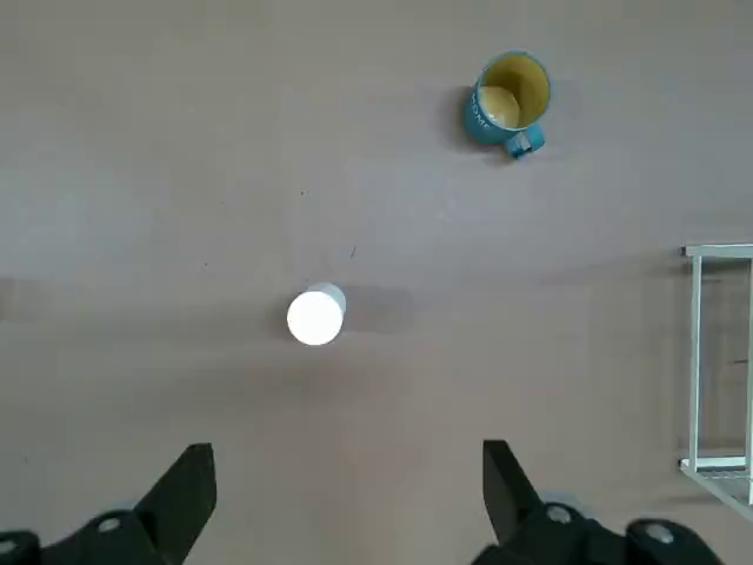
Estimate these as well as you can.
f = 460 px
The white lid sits 32.8 cm from the gripper's fingertips.
